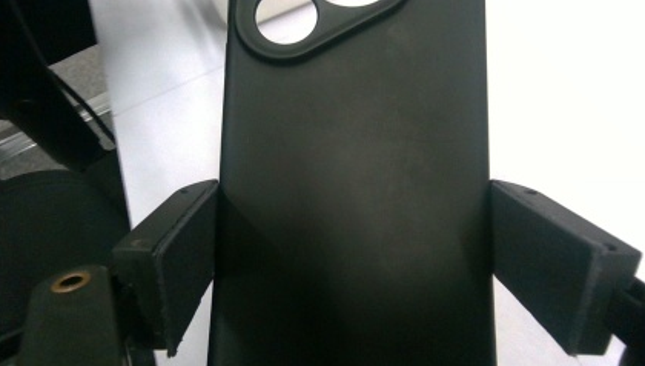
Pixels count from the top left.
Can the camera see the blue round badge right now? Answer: Nope.
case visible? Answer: Yep.
